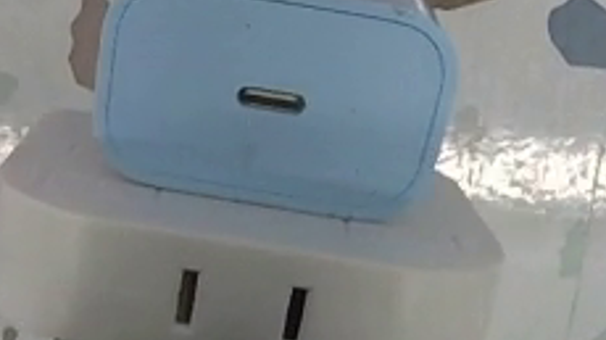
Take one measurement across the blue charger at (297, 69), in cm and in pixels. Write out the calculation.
Actual size ≈ 4.2 cm
Opposite edges: (103, 37), (451, 95)
Apparent size = √((451 − 103)² + (95 − 37)²) = 353 px
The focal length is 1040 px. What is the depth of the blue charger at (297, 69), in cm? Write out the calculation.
Distance = focal length × actual size ÷ apparent size = 1040 × 4.2 ÷ 353 = 12.4 cm
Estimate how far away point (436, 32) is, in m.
0.120
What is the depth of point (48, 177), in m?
0.125
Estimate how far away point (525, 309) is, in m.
0.211
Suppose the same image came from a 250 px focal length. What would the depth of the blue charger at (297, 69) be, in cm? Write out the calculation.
Distance = focal length × actual size ÷ apparent size = 250 × 4.2 ÷ 353 = 3.0 cm
